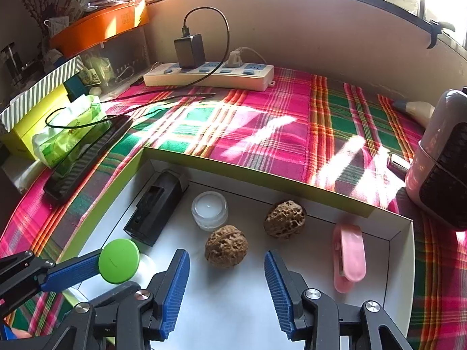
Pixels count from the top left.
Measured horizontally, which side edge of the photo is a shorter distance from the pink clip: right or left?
right
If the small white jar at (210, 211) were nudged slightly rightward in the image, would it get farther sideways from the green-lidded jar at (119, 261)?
yes
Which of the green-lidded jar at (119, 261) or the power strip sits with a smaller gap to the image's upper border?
the power strip
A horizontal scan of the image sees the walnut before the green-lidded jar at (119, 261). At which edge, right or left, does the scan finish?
left
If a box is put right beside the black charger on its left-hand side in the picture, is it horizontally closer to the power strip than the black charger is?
no
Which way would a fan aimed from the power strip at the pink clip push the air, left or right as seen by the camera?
right
